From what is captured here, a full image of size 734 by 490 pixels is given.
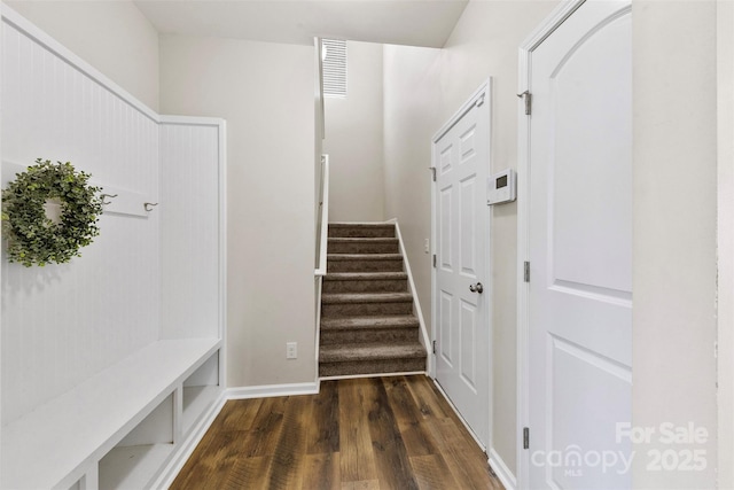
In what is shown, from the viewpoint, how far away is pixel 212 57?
90.5 inches

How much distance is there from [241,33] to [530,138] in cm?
209

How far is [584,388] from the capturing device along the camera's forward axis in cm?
108

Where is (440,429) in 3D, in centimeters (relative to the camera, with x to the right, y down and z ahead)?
(44, 110, 191)

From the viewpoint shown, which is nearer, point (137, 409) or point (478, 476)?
point (137, 409)

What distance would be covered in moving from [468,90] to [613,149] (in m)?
1.17

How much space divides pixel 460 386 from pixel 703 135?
2.00m

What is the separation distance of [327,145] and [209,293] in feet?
10.8

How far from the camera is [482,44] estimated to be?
1.74 metres

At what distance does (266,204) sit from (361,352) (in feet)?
4.65

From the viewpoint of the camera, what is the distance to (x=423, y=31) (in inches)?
86.3

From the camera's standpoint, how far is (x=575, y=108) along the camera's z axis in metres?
1.11

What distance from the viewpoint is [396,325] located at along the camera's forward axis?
2.89 meters

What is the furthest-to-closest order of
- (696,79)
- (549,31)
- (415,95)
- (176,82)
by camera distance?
(415,95), (176,82), (549,31), (696,79)

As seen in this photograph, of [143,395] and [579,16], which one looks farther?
[143,395]

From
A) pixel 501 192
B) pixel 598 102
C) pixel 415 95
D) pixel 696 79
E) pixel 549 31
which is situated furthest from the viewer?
pixel 415 95

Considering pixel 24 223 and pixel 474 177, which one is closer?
pixel 24 223

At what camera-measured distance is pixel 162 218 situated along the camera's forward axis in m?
2.23

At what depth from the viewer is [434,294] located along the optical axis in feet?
8.43

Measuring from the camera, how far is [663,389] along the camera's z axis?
0.42m

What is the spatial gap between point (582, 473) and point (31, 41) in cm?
262

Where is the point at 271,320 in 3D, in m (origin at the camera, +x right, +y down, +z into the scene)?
(-0.71, 0.56, 2.37)

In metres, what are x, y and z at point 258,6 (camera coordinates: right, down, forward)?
(-0.67, -1.47, 1.97)
